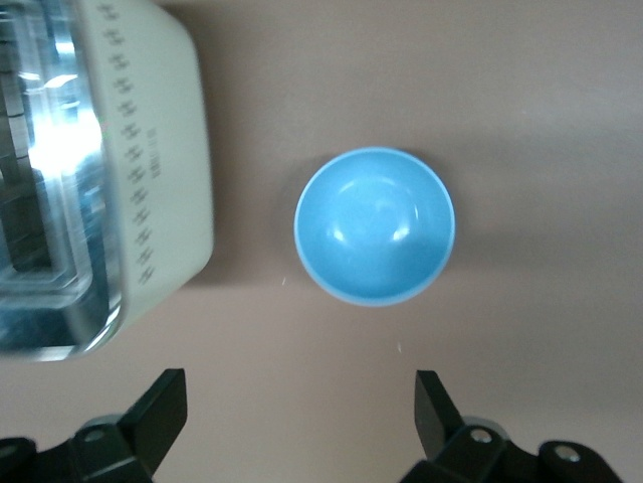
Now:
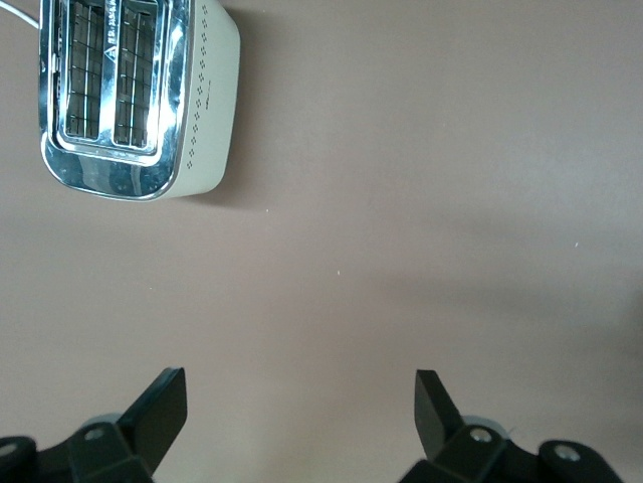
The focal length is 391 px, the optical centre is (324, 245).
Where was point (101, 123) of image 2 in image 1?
out of view
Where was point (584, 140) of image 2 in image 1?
out of view
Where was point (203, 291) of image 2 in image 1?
[220, 396]
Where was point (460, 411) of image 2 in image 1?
on the gripper
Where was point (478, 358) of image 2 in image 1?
[618, 429]
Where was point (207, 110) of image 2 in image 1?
[158, 174]
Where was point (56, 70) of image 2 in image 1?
out of view
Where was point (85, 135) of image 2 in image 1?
out of view
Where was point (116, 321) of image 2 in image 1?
hidden
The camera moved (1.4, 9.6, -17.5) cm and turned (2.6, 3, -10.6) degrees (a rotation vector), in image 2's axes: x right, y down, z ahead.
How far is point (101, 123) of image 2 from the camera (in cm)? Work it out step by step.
In image 1: out of view, so can't triangulate
Depth ≈ 39.9 cm
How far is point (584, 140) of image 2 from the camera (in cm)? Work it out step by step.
In image 1: out of view, so can't triangulate
Depth ≈ 52.7 cm
